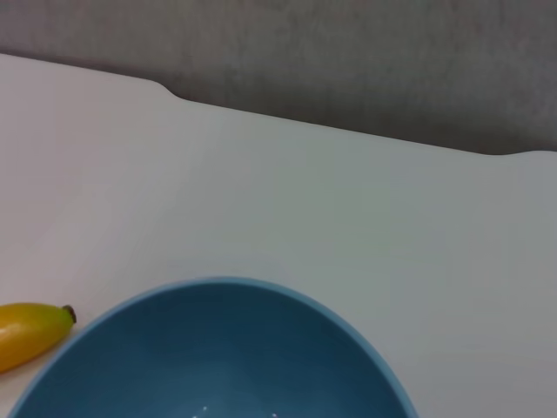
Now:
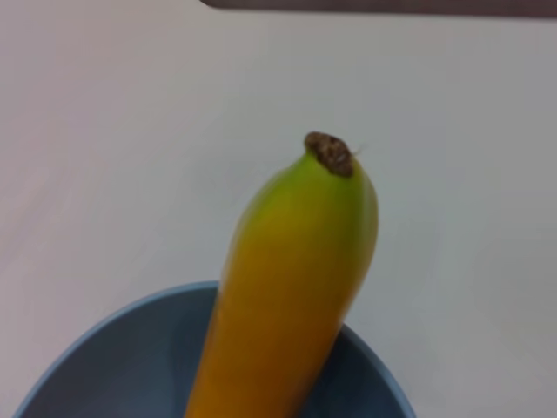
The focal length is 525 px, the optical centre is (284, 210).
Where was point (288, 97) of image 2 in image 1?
[232, 182]
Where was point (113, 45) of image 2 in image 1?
[83, 116]
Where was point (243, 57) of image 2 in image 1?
[198, 143]
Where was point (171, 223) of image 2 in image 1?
[104, 275]
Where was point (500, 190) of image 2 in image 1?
[397, 282]
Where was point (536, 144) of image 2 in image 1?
[431, 249]
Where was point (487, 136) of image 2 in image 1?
[393, 237]
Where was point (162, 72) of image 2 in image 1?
[123, 145]
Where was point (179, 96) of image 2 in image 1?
[135, 167]
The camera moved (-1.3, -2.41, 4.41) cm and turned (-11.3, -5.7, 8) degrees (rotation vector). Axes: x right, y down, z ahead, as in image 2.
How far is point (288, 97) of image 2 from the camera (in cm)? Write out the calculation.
Same point in image 1: (232, 182)
Lens distortion: small
Without the rotation = (232, 182) rotated by (11.3, 5.7, -8) degrees = (273, 80)
Parallax in y = 80 - 97 = -17 px
Pixels from centre = 80 - 210 = -130 px
Depth = (focal length × move down - pixels from centre × move ahead) / parallax = (525 × (-2.41) - (-130) × 4.41) / (-17) = (-1265.25 - (-573.3)) / (-17) = -691.95 / (-17) = 40.7 cm
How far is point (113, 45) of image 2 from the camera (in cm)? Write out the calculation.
Same point in image 1: (83, 116)
Lens distortion: small
Without the rotation = (83, 116) rotated by (11.3, 5.7, -8) degrees = (114, 36)
Parallax in y = 36 - 45 = -9 px, too small to triangulate
Depth by eye ≈ 49.8 cm
